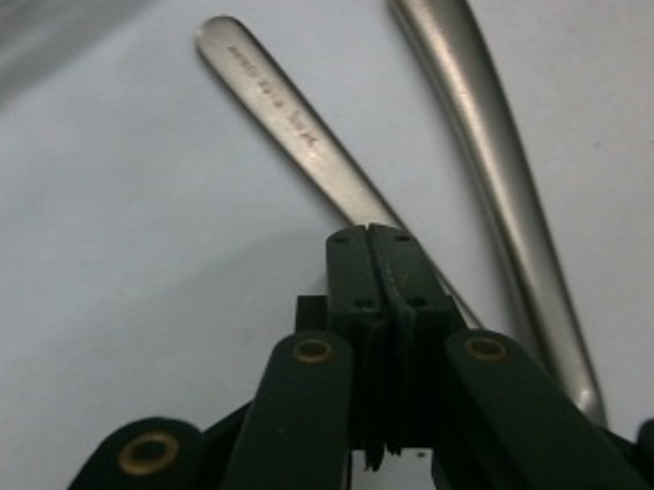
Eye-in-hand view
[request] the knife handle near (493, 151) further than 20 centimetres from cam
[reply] no
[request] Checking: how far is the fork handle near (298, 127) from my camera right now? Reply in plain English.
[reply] It's roughly 11.5 centimetres from the lens.
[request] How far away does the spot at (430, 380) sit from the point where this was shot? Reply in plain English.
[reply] Around 7.1 centimetres.
